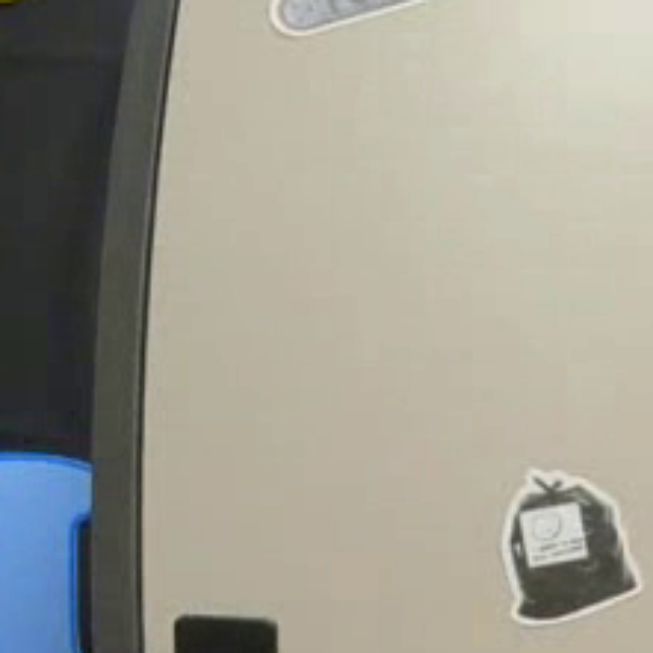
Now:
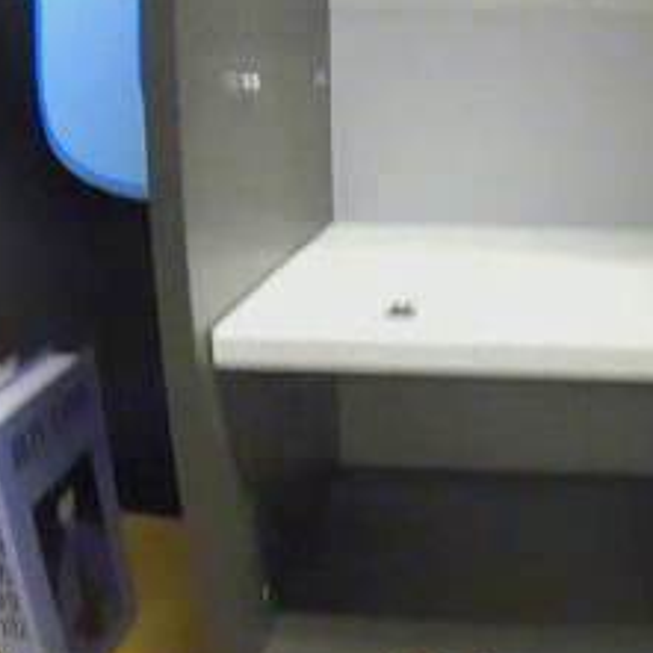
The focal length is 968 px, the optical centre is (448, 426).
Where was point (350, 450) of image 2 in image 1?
out of view
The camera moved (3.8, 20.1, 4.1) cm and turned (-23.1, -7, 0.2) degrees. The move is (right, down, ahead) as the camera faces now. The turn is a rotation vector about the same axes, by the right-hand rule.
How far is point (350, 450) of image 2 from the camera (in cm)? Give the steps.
Same point in image 1: out of view, so can't triangulate
Depth by eye ≈ 70.2 cm
